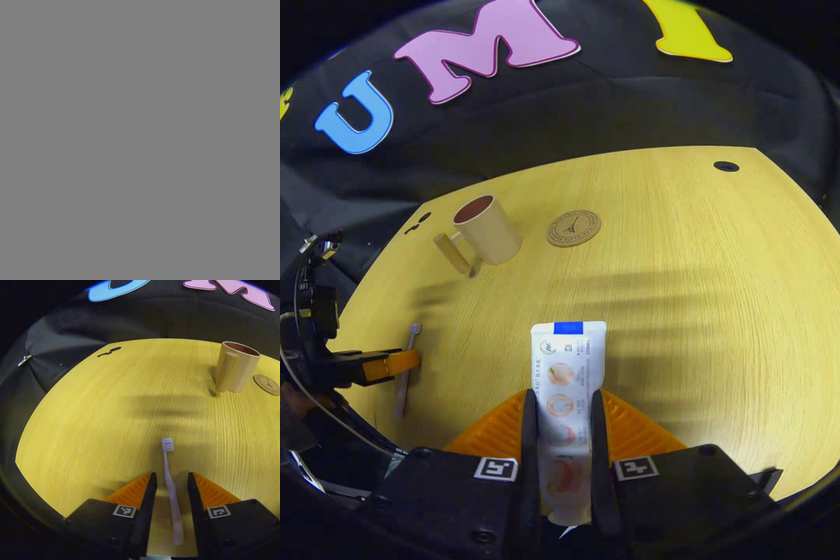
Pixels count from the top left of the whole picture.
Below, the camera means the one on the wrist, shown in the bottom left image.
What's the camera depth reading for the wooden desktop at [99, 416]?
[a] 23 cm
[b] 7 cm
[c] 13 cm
a
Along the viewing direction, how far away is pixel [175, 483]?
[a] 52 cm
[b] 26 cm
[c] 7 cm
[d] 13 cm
d
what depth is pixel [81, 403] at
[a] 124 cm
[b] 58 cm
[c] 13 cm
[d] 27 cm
d
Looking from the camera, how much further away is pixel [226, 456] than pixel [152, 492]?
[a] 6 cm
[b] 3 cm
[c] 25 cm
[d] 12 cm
b
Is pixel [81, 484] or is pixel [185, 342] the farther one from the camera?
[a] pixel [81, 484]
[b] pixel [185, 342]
b
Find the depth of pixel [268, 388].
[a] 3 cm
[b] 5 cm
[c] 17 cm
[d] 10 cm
c
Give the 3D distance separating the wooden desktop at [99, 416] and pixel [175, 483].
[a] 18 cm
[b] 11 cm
a
